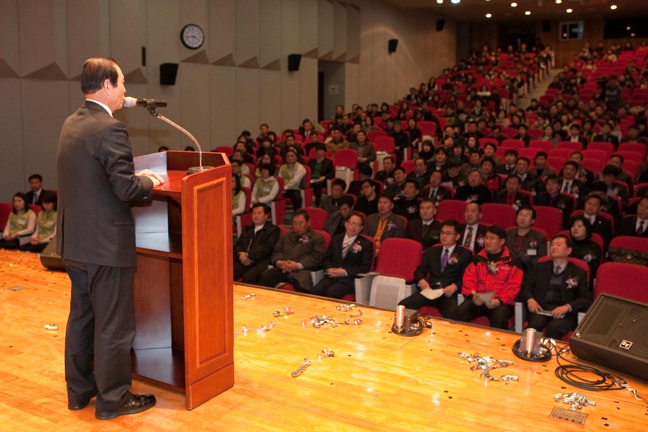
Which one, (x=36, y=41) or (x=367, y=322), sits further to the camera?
(x=36, y=41)

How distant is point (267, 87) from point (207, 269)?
8624mm

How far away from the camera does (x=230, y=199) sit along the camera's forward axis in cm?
238

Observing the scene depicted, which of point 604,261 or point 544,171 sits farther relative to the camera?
point 544,171

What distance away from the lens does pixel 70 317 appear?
7.40 feet

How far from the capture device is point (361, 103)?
1346 centimetres

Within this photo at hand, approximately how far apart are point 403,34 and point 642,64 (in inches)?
221

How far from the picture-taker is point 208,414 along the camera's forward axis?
7.57 ft

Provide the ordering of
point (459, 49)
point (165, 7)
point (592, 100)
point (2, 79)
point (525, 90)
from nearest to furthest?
point (2, 79), point (165, 7), point (592, 100), point (525, 90), point (459, 49)

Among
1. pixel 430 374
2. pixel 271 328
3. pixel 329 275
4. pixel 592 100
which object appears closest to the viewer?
pixel 430 374

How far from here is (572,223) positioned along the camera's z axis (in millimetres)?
4672

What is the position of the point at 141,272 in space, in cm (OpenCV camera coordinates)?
(-80, 24, 270)

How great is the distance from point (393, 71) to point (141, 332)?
1278 cm

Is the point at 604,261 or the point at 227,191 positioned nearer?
the point at 227,191

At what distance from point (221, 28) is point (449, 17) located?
938 cm

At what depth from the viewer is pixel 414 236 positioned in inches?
200

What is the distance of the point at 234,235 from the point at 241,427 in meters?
4.38

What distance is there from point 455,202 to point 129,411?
3.81 metres

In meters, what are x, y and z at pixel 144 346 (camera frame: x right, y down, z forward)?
(-0.79, 0.58, 2.73)

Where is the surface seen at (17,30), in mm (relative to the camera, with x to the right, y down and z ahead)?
(-3364, -2039, 6789)

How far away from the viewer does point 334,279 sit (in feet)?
14.4

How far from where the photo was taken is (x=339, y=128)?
1030 centimetres

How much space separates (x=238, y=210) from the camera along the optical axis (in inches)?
246
